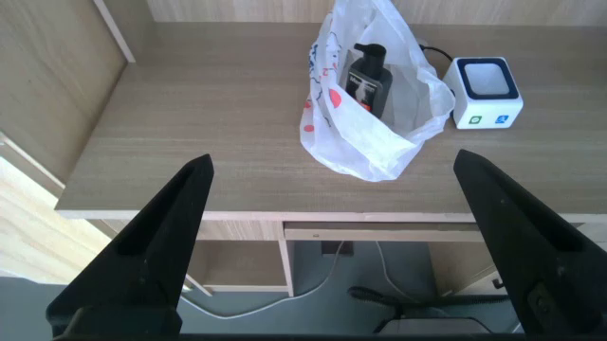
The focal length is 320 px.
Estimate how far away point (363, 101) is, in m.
0.475
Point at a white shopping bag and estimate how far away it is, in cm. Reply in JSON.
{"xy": [362, 136], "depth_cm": 40.8}
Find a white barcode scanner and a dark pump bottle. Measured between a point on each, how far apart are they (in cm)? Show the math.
White barcode scanner: at (486, 92), depth ≈ 48.4 cm
Dark pump bottle: at (368, 80), depth ≈ 44.2 cm
Offset in the image plane ≈ 19.0 cm
Depth offset = 48.4 - 44.2 = 4.2 cm
Straight-line distance = sqrt(offset in the image plane^2 + depth offset^2) = sqrt(19.0^2 + 4.2^2) = 19.5 cm
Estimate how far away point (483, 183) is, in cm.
10.9
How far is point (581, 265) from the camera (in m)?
0.075
